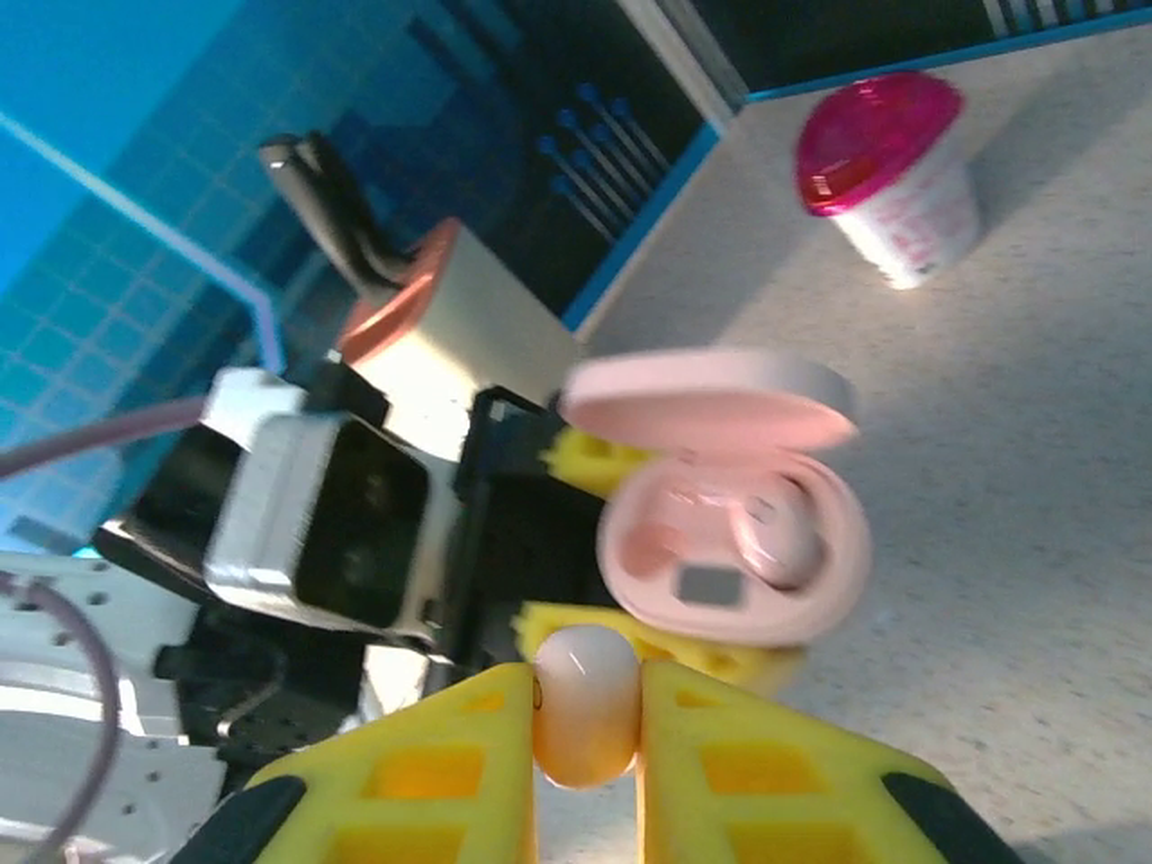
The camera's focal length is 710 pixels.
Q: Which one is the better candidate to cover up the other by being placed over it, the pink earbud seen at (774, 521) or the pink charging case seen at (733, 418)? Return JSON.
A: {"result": "the pink charging case"}
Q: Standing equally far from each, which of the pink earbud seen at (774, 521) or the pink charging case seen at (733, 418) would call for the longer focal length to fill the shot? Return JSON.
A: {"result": "the pink earbud"}
